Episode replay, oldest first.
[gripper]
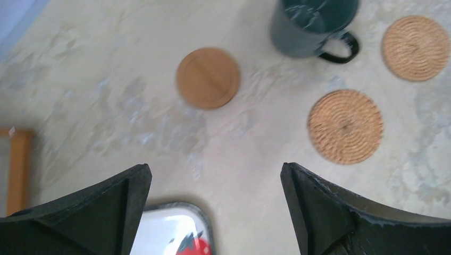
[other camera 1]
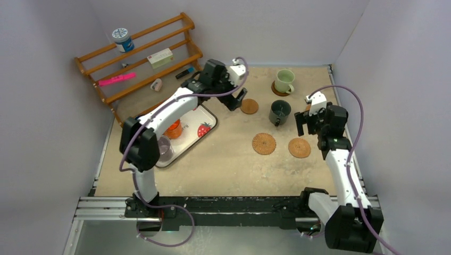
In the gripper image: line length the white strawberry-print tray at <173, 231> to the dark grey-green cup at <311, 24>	356 mm
